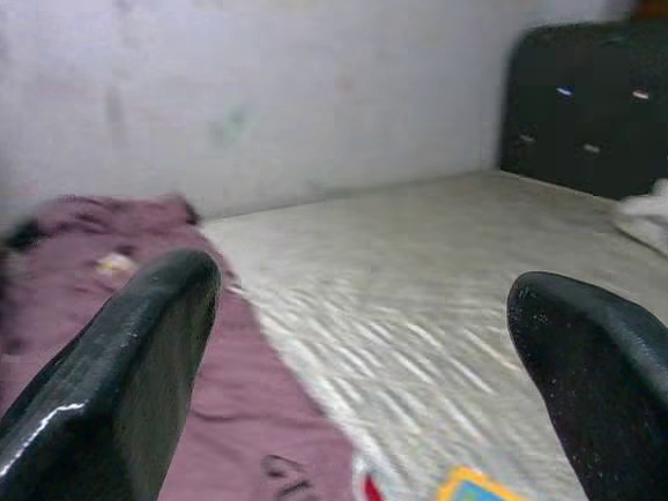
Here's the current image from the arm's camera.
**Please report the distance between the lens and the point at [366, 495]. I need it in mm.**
Approximately 506 mm.

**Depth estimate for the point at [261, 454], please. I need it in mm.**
559 mm or so.

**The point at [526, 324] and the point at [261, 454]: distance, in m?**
Just about 0.532 m.

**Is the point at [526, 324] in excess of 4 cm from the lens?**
yes

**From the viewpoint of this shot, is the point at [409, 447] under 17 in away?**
no

